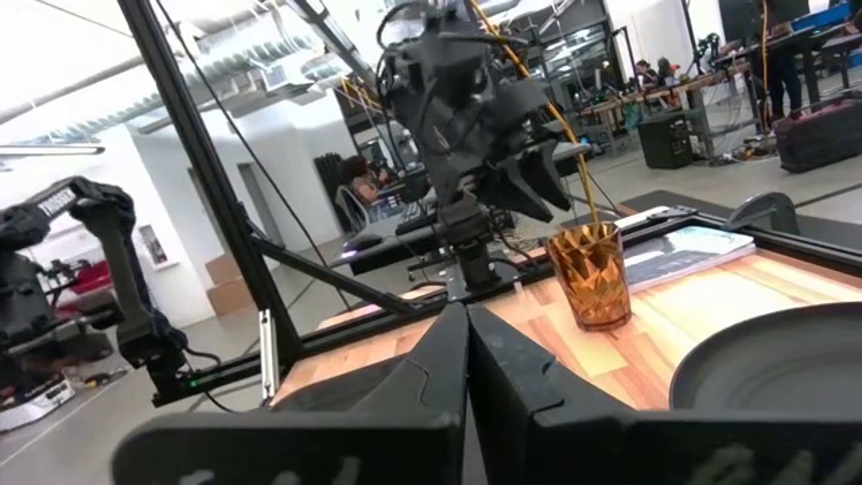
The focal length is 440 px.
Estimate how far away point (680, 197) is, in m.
3.46
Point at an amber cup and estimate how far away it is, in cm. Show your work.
Position in the image: (585, 249)
Edge pixels: (581, 227), (597, 330)
Span in pixels = √((597 − 581)² + (330 − 227)²) = 104 px
Physical span ≈ 12.5 cm
Distance = focal length × physical span / span in pixels = 440 × 12.5 / 104 = 52.9 cm
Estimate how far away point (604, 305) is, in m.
0.51
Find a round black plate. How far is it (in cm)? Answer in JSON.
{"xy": [779, 363], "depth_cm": 35.6}
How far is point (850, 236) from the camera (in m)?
2.04
